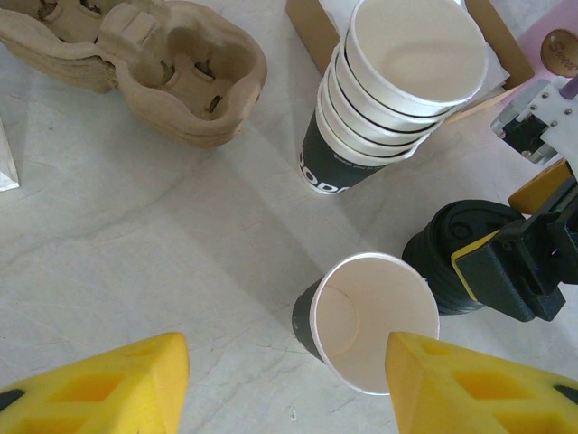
Given the brown pulp cup carrier located at (187, 70) and the top cup located at (416, 53), the object more distant from the gripper's fingertips is the brown pulp cup carrier.
In this shot, the vertical image direction of the paper cup located at (372, 296) with respect to the top cup located at (416, 53) is down.
The paper cup located at (372, 296) sits, compared with the brown pulp cup carrier located at (187, 70), to the right in the photo.
